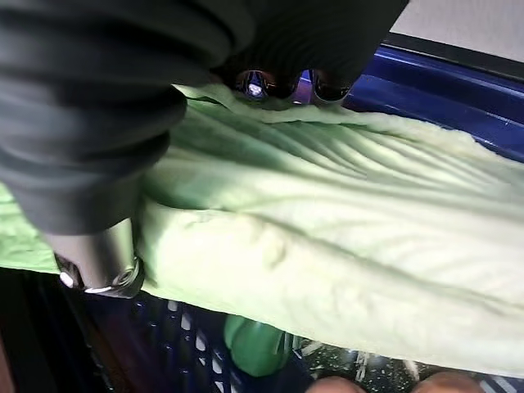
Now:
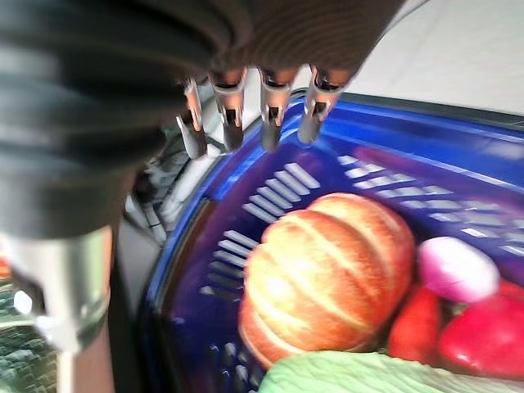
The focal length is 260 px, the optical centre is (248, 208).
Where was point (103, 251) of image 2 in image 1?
on the gripper
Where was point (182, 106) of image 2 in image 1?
on the gripper
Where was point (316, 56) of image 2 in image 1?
on the gripper
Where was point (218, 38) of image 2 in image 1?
on the gripper
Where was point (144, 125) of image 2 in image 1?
on the gripper
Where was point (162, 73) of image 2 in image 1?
on the gripper
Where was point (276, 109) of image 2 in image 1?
moved
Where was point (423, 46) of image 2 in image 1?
out of view
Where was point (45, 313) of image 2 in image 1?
on the gripper
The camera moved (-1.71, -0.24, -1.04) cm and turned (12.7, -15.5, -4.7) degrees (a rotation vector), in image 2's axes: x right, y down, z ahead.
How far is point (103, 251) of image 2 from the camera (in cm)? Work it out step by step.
In image 1: it moves with the camera, so can't triangulate
Estimated depth ≈ 6.3 cm
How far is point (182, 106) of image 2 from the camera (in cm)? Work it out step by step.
In image 1: it moves with the camera, so can't triangulate
Estimated depth ≈ 6.2 cm
